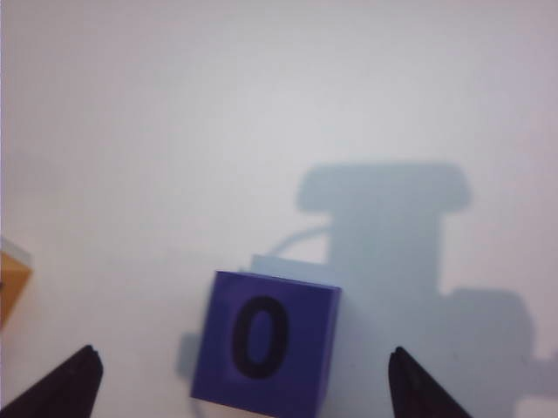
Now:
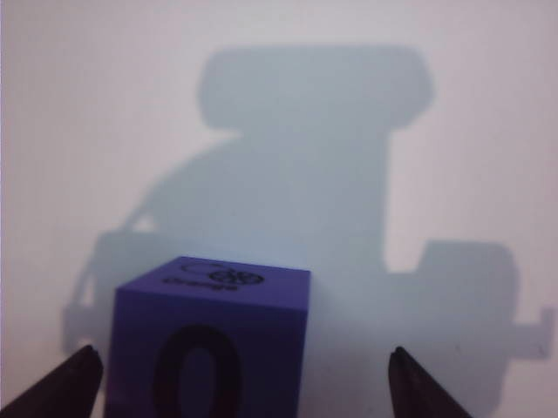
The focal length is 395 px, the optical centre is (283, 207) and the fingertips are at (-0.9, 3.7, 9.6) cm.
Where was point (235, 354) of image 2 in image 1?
[288, 315]
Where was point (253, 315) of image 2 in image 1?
[301, 291]
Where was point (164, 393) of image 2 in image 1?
[241, 339]
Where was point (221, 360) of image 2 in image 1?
[278, 319]
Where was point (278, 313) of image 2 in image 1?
[317, 291]
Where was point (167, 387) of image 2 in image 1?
[244, 335]
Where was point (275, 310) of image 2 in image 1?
[315, 289]
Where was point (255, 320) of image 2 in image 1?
[302, 294]
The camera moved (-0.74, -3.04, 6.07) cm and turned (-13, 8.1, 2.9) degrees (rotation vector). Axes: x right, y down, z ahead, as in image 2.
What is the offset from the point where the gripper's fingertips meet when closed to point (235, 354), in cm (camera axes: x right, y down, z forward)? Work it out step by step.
Match in image 1: (288, 315)
Lens distortion: small
With the camera's turn undone = (288, 315) rotated by (13, -8.1, -2.9) degrees = (236, 224)
Disparity in y = 224 − 354 = -130 px
Pixels from centre = 224 − 207 = 17 px
Depth = (focal length × move down − pixels from centre × move ahead) ÷ disparity = (395 × (-3.04) − 17 × 6.07) ÷ (-130) = (-1200.8 − 103.19) ÷ (-130) = -1303.99 ÷ (-130) = 10.0 cm
Right of the camera = (x − centre x) × depth ÷ focal length = (235 − 283) × 10.0 ÷ 395 = -1.2 cm
Down from the camera = (y − centre y) × depth ÷ focal length = (354 − 207) × 10.0 ÷ 395 = 3.7 cm
From the fingertips = (right, down, depth) − fingertips = (-1.2, 3.7, 10.0) − (-0.9, 3.7, 9.6) = (-0.3, 0.0, 0.4) cm
Between the fingers? yes
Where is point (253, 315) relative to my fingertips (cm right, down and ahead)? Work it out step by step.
Match in image 1: (301, 291)
Lens distortion: small
With the camera's turn undone = (301, 291) rotated by (13, -8.1, -2.9) degrees = (247, 201)
Disparity in y = 201 − 315 = -114 px
Pixels from centre = 201 − 207 = -6 px
Depth = (focal length × move down − pixels from centre × move ahead) ÷ disparity = (395 × (-3.04) − (-6) × 6.07) ÷ (-114) = (-1200.8 − (-36.42)) ÷ (-114) = -1164.38 ÷ (-114) = 10.2 cm
Right of the camera = (x − centre x) × depth ÷ focal length = (253 − 283) × 10.2 ÷ 395 = -0.8 cm
Down from the camera = (y − centre y) × depth ÷ focal length = (315 − 207) × 10.2 ÷ 395 = 2.8 cm
From the fingertips = (right, down, depth) − fingertips = (-0.8, 2.8, 10.2) − (-0.9, 3.7, 9.6) = (0.1, -0.9, 0.6) cm
Between the fingers? maybe
